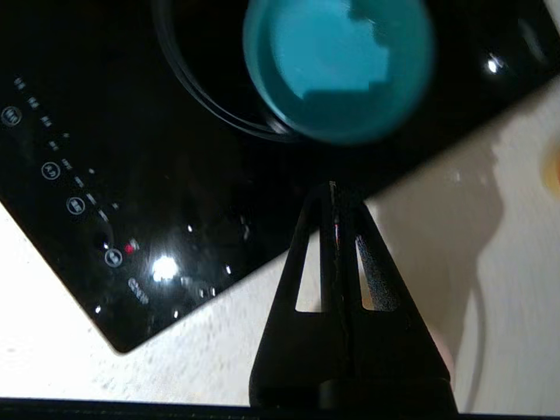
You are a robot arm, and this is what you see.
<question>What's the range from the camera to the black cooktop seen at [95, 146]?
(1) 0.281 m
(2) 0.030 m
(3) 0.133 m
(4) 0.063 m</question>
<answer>1</answer>
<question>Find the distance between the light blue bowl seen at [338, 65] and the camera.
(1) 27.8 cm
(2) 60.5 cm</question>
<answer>1</answer>
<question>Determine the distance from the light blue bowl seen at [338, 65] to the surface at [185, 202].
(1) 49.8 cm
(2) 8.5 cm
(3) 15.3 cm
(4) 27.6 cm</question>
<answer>3</answer>
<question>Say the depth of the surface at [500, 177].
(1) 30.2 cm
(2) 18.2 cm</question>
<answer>1</answer>
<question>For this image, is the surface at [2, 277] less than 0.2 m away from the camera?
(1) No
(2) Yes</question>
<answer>1</answer>
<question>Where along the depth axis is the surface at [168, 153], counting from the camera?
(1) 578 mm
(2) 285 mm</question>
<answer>2</answer>
